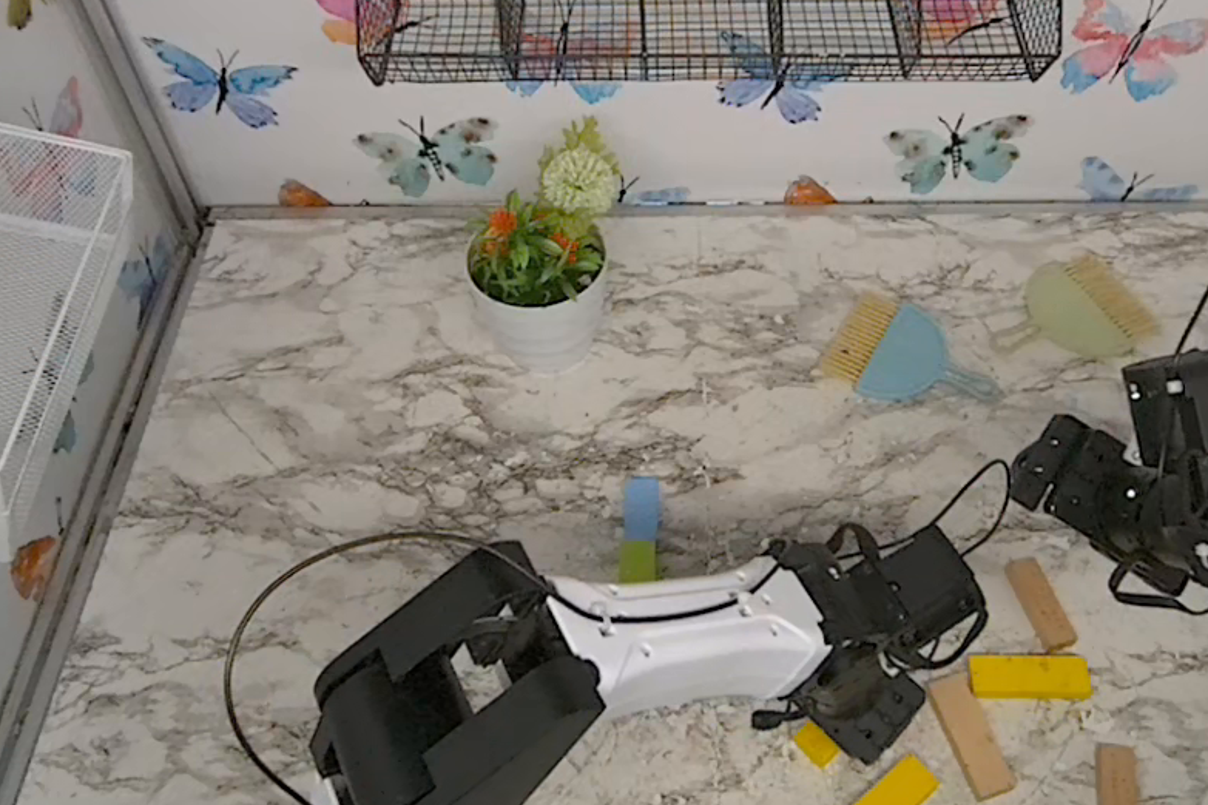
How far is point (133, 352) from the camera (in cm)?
118.3
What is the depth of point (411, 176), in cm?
124.4
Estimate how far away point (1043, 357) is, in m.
1.118
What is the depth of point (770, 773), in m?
0.866
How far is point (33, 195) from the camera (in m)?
1.010
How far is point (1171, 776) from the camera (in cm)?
86.6
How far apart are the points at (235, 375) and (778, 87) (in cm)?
59.5
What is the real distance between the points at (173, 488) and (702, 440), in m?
0.469
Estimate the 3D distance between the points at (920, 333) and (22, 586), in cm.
83.2
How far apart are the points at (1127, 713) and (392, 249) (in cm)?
80.9
